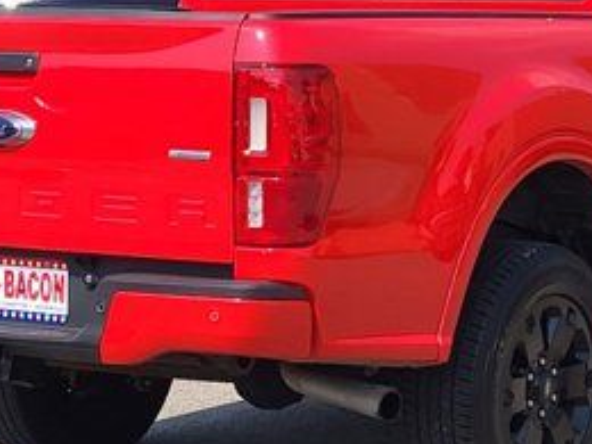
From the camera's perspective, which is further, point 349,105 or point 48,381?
point 48,381

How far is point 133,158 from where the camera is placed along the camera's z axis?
5.98 metres

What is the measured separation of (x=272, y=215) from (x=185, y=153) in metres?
0.27

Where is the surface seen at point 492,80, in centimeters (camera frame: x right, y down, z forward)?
(52, -37, 632)

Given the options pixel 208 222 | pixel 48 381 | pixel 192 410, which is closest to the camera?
pixel 208 222

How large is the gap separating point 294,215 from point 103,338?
0.61 meters

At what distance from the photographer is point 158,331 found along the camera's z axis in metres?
5.94

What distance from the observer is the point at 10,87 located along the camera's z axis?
6189mm

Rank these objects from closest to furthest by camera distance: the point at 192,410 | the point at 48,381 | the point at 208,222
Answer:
the point at 208,222 → the point at 48,381 → the point at 192,410

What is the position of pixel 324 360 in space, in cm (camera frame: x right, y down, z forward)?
(7, 35, 602)

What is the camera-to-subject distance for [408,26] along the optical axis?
6118 millimetres

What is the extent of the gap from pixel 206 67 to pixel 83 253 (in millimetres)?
635

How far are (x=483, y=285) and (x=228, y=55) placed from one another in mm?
1076

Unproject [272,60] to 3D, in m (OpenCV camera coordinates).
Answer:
(-0.06, -0.39, 5.74)

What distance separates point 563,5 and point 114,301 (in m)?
1.99

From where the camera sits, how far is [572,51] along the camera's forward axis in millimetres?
6723

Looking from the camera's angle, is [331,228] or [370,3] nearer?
[331,228]

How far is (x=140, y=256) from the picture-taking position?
6.02 metres

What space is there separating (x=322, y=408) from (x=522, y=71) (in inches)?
88.9

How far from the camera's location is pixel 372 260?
6006 millimetres

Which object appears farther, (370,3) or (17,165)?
(370,3)

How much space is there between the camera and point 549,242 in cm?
699

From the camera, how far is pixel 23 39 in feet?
20.2
